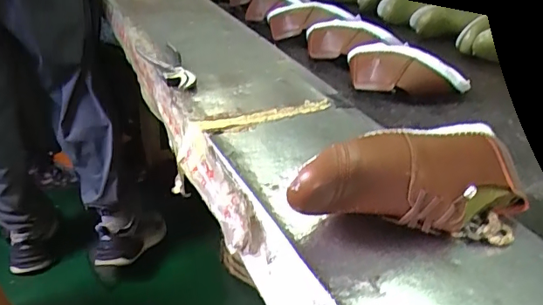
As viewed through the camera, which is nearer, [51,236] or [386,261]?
[386,261]

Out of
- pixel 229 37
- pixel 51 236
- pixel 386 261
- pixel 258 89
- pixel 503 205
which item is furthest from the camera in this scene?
pixel 51 236

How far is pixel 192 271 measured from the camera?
1.265m

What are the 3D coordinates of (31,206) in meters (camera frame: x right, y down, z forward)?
(-0.575, 0.131, 1.207)

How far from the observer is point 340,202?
42.8 cm

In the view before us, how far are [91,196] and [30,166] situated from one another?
0.387 metres

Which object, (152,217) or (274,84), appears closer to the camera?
(274,84)

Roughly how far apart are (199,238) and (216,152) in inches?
29.61

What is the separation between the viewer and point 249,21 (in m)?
1.050

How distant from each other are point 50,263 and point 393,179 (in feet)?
3.621

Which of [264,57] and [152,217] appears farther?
[152,217]

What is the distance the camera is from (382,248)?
44.6 centimetres

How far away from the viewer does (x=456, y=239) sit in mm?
456

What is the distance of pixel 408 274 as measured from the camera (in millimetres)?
416

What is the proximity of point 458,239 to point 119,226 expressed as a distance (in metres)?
0.937

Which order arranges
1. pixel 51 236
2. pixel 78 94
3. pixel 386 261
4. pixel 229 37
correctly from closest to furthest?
pixel 386 261 → pixel 229 37 → pixel 78 94 → pixel 51 236

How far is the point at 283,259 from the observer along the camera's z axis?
43.8 centimetres

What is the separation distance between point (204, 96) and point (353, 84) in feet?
0.791

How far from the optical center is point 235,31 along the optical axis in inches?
34.59

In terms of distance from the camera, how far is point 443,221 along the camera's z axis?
1.426 feet

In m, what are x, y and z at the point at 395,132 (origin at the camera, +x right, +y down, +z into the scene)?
(0.113, -0.018, 0.456)

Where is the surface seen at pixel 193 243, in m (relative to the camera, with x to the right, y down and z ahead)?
(-0.200, 0.233, 1.285)

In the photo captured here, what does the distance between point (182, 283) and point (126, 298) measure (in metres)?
0.136
